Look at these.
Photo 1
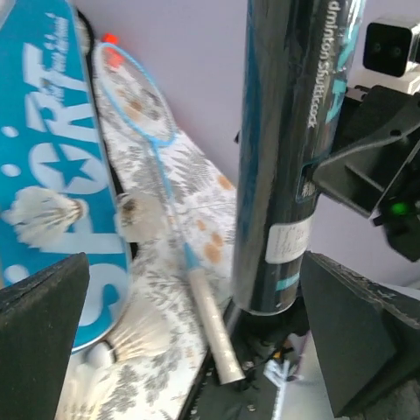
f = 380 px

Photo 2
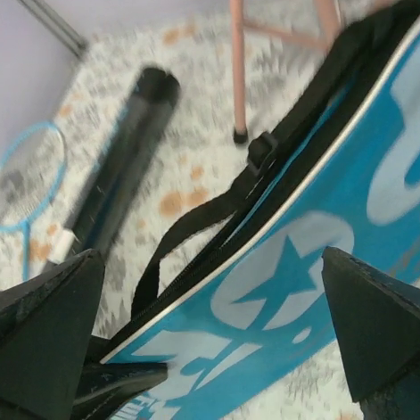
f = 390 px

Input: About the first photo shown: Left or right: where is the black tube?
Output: right
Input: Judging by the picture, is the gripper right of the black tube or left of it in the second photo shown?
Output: right
